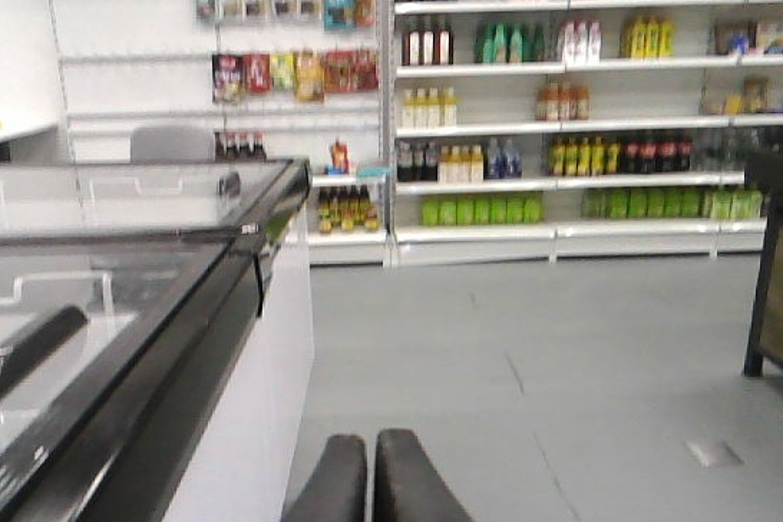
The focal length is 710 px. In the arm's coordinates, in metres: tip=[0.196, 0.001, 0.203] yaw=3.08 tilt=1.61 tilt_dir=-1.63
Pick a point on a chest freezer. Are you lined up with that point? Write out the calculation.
Chest freezer: at (116, 377)
Where the gripper would land if lowered straight down: below the picture
Gap right in the picture ~ -0.177 m
Gap up in the picture ~ 0.365 m
Picture right, in the arm's axes = (cos(yaw), sin(yaw)) = (cos(3.08), sin(3.08)) = (-0.998, 0.062)
Picture up, in the arm's axes = (-sin(yaw), cos(yaw)) = (-0.062, -0.998)
Move = gap right * picture right + gap up * picture up = -0.177 * (-0.998, 0.062) + 0.365 * (-0.062, -0.998) = (0.154, -0.375) m
Target = tip + move = (0.196, 0.001) + (0.154, -0.375) = (0.350, -0.374) m
Distance to move = sqrt(0.154**2 + (-0.375)**2) = 0.405 m
Lined up (within 0.02 m)? 0.405 >= 0.02, so no
